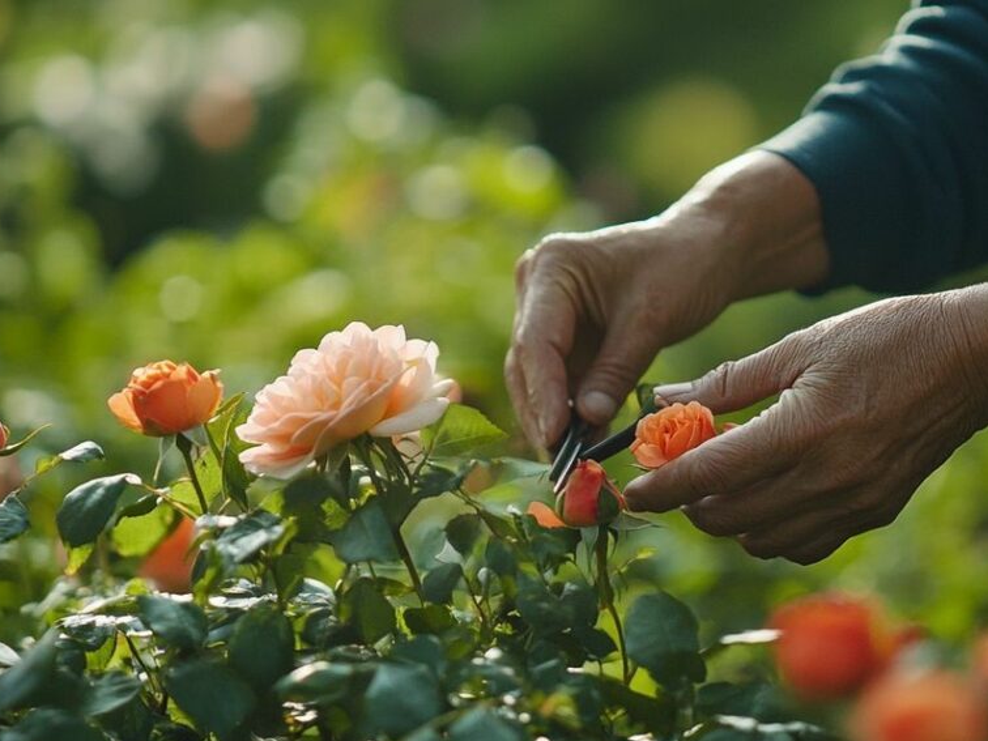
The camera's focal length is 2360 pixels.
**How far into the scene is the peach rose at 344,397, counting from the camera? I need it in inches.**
35.8 inches

